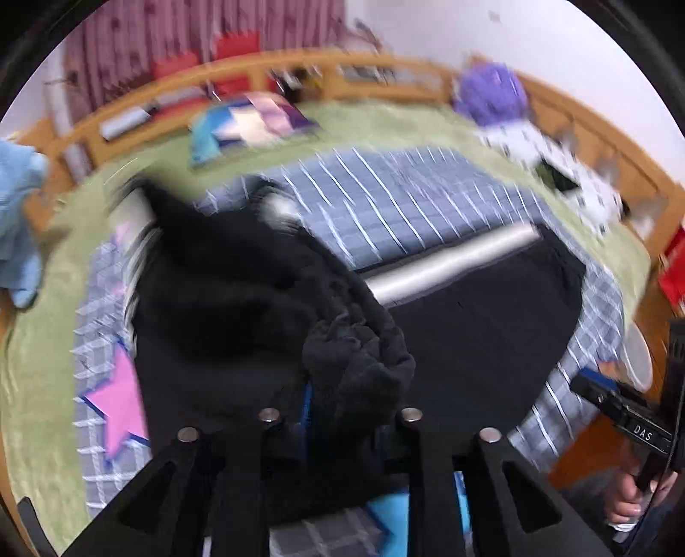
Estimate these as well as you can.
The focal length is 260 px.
Input: How far away from the viewer does the spot at pixel <347, 229> sit, in cm?
Output: 39.7 centimetres or so.
Input: Camera distance of the spot at pixel <182, 142>, in cm?
Output: The depth is 63.0 centimetres.
Input: What is the distance between the spot at pixel <179, 172> and the spot at pixel <453, 109>, measured point to point, in cm?
Output: That's roughly 126.1 centimetres.
Input: Nearer to camera: the spot at pixel <356, 135>, or the spot at pixel <179, 172>?
Output: The spot at pixel <179, 172>, it seems.
Input: Which one is more distant from the lens: the spot at pixel <448, 339> or the spot at pixel <453, 109>?
Output: Farther: the spot at pixel <453, 109>
